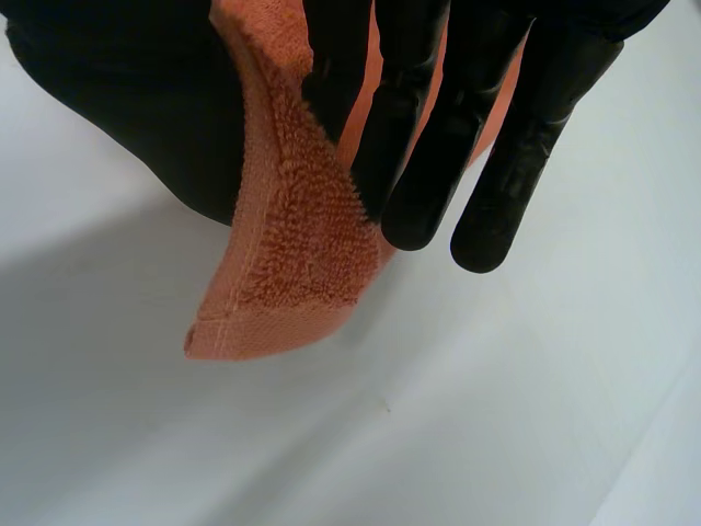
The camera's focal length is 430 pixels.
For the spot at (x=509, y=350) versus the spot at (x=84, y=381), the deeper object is the spot at (x=509, y=350).
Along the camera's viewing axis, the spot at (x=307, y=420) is 21 centimeters out.
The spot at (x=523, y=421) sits 26 centimeters from the camera.
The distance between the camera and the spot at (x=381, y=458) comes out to 23 centimeters.
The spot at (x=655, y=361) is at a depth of 31 centimeters.
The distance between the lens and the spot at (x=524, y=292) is 27 centimeters.
